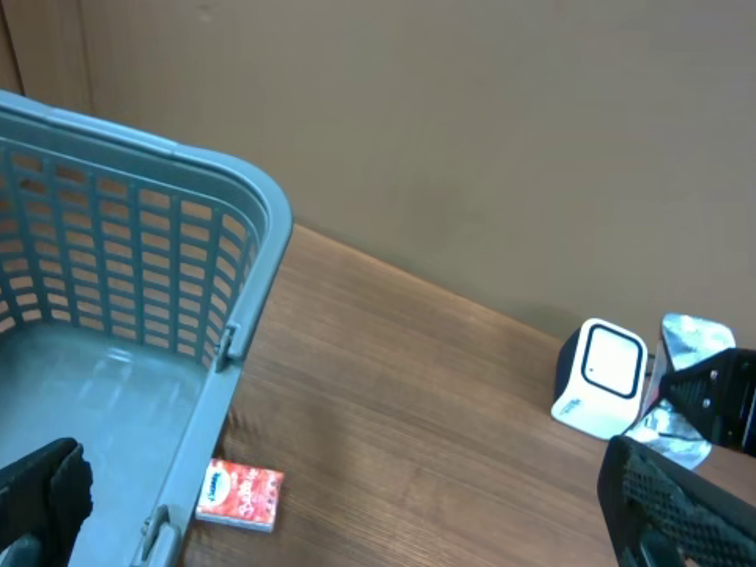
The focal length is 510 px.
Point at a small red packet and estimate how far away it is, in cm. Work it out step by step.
Pixel: (238, 501)
Edges: (233, 524), (245, 466)
Size in the image = √((245 - 233)² + (524 - 466)²) = 59 px
Real size ≈ 5.2 cm
Distance from the camera = focal length · real size / size in the image = 510 · 5.2 / 59 = 44.9 cm
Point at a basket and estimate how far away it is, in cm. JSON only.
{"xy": [63, 243], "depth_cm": 45.1}
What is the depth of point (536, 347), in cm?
71.9
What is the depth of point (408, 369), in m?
0.649
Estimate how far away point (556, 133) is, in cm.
57.4
